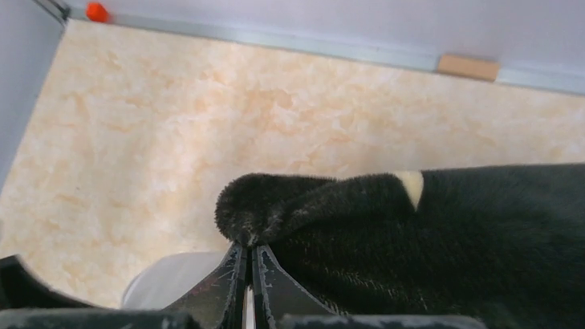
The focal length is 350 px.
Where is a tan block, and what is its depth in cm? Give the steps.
Pixel: (467, 66)
Edge pixels: (438, 62), (497, 72)
Size in the image = sqrt((497 - 438)^2 + (72 - 62)^2) = 60 px
True size ≈ 7.7 cm
Depth = focal length * true size / size in the image = 350 * 7.7 / 60 = 44.9 cm
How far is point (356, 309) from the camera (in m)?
0.148
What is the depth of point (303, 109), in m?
0.520
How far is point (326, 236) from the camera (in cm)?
15.4
